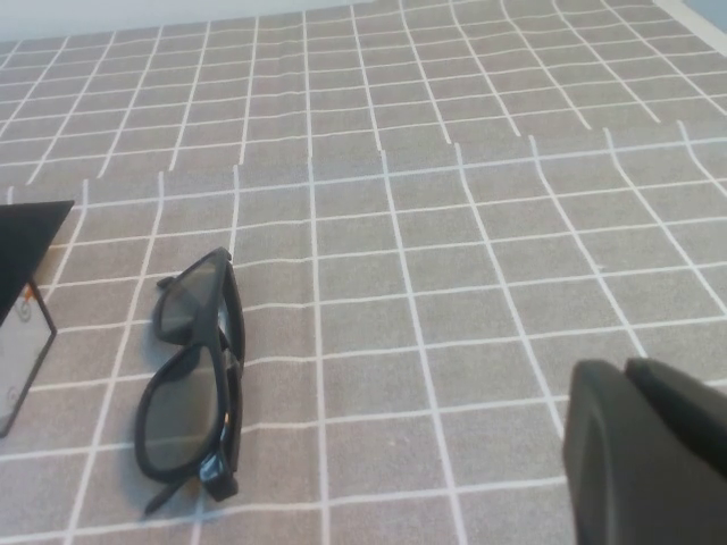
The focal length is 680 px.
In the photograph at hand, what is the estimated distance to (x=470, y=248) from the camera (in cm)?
37.9

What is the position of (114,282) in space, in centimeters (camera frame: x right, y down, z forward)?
(-13.1, 0.1, 37.7)

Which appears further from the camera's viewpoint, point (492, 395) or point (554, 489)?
point (492, 395)

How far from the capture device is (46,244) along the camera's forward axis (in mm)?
342

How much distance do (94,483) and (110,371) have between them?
0.062 metres

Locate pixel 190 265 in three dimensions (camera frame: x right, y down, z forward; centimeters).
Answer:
(-9.2, -0.8, 38.4)

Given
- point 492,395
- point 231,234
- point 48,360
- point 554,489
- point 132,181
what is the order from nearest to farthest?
point 554,489, point 492,395, point 48,360, point 231,234, point 132,181

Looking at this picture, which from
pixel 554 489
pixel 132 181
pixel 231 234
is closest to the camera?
pixel 554 489

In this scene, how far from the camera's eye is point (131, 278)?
0.378 m

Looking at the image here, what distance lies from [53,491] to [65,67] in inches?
18.66

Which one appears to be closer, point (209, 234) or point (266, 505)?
point (266, 505)

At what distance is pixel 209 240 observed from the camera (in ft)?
1.318

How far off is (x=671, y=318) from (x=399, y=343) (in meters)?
0.129

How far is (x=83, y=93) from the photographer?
58.2cm

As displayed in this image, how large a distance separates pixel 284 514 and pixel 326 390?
63 millimetres

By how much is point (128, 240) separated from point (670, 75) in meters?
0.419

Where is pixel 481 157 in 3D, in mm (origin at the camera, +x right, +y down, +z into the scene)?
(84, -81, 450)

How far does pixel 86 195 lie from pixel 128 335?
0.475 feet

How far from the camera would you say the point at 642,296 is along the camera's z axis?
339 millimetres

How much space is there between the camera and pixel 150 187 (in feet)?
1.465

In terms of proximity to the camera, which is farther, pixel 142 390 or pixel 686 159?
pixel 686 159

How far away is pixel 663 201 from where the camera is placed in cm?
40.1

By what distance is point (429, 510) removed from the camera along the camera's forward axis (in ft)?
0.835
